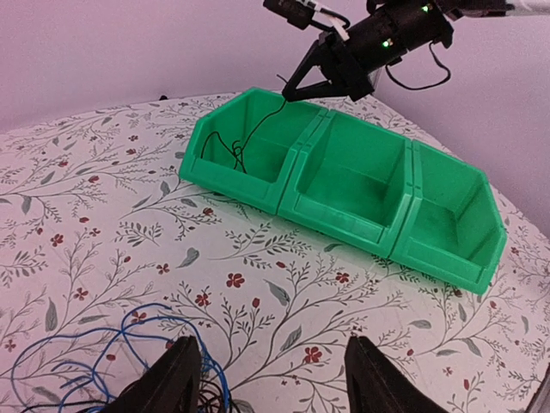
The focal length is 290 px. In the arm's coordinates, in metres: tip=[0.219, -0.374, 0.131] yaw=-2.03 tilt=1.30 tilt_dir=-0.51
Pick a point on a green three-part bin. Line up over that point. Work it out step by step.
Green three-part bin: at (376, 189)
Spot straight below the gripper: (242, 405)
Offset right in the image: about 0.167 m
Offset up in the image: about 0.272 m
Image right, in the arm's axes = (cos(yaw), sin(yaw)) = (cos(-2.03), sin(-2.03)) = (-0.443, -0.896)
Image up, in the arm's axes = (-sin(yaw), cos(yaw)) = (0.896, -0.443)
Move = offset right * image right + offset up * image up = 0.167 * (-0.443, -0.896) + 0.272 * (0.896, -0.443) = (0.170, -0.270) m
Goal = tip + move = (0.219, -0.374) + (0.170, -0.270) = (0.389, -0.644) m
Length of the move = sqrt(0.170^2 + (-0.270)^2) = 0.319 m
Lined up before the move (within 0.02 m)? 0.319 >= 0.02, so no
